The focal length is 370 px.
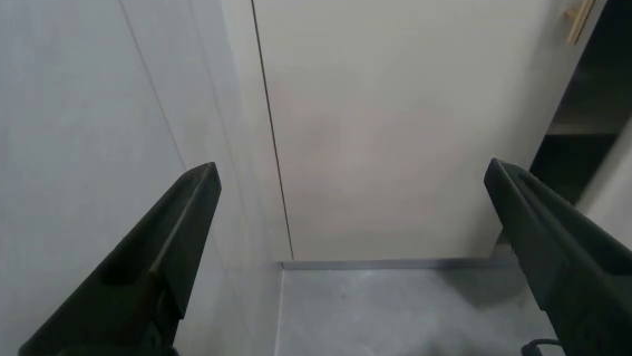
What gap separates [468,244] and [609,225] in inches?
9.56

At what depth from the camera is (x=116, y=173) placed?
0.658ft

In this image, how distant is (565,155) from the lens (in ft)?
1.746

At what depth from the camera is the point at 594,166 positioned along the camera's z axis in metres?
0.542

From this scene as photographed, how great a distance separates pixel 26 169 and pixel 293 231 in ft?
1.779

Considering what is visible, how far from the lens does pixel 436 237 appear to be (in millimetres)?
664

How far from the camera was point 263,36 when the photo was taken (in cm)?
43.1

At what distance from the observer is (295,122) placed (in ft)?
1.678

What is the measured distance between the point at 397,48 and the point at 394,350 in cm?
54.8

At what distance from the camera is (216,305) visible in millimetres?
376

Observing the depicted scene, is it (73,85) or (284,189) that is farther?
(284,189)

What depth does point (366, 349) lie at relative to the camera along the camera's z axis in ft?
2.243

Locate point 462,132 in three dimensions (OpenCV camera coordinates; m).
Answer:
(0.205, -0.064, 0.505)

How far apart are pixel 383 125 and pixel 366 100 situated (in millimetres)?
47

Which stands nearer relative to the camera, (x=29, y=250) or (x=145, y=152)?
(x=29, y=250)

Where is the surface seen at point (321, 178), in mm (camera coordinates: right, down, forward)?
(9, 0, 584)

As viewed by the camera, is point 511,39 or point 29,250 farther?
point 511,39

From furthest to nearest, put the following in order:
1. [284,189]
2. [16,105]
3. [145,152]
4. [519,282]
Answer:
[519,282] > [284,189] > [145,152] > [16,105]

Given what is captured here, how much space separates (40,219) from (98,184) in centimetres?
3.7

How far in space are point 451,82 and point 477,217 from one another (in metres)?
0.274

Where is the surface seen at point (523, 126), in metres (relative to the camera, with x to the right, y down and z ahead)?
(0.287, -0.071, 0.493)

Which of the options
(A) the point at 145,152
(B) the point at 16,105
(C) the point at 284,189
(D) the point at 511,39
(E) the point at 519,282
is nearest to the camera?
(B) the point at 16,105

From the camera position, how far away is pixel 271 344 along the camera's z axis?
64.6 centimetres
